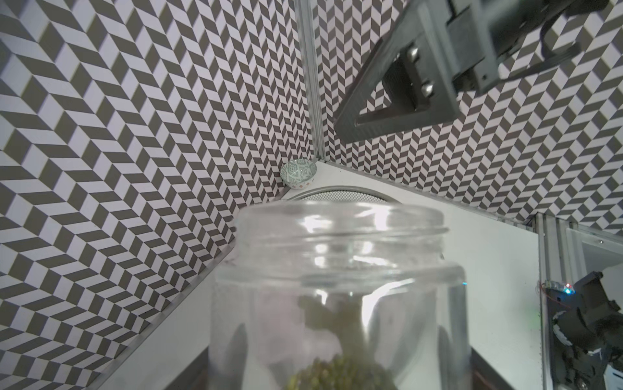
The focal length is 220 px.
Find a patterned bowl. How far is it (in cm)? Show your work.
Position in the image: (299, 172)
Edge pixels: (283, 165), (312, 180)
Apparent size = √((312 - 283)² + (180 - 165)²) = 33 px
Physical size ≈ 9.6 cm
Depth = focal length · physical size / apparent size = 220 · 9.6 / 33 = 64.0 cm
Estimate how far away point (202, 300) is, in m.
0.477
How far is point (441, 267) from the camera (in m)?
0.084
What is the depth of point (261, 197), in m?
0.604
